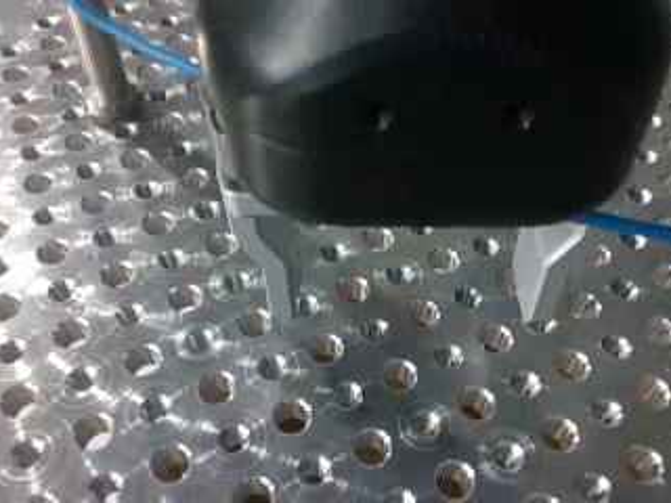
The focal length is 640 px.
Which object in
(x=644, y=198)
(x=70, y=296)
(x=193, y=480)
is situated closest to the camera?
(x=193, y=480)

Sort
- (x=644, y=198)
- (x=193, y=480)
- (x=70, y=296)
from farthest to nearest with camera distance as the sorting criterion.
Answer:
(x=644, y=198) > (x=70, y=296) > (x=193, y=480)

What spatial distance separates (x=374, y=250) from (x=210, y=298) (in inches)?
1.87

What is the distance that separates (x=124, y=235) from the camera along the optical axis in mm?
184

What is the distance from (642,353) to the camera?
163 millimetres

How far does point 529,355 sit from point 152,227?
0.11 m

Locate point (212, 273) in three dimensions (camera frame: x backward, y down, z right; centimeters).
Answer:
(-17.6, 0.6, -3.3)

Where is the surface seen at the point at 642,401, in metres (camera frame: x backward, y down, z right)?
(-0.155, 0.037, 0.077)

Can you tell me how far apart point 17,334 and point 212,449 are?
0.195ft

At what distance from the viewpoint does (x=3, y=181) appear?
0.641ft

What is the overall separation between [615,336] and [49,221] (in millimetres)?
160

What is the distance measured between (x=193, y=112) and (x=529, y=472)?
0.15m

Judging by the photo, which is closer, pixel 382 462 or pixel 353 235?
pixel 382 462

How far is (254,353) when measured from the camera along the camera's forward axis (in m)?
0.16

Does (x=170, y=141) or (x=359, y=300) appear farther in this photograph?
(x=170, y=141)

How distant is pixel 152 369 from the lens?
15.9cm

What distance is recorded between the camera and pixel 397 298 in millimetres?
172

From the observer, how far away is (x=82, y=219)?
187 millimetres

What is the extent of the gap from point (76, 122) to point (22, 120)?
18 mm

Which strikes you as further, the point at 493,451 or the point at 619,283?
the point at 619,283

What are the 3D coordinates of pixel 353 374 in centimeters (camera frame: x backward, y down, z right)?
(-15.7, 3.1, 0.4)

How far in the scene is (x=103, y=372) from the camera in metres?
0.16

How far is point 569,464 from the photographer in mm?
144
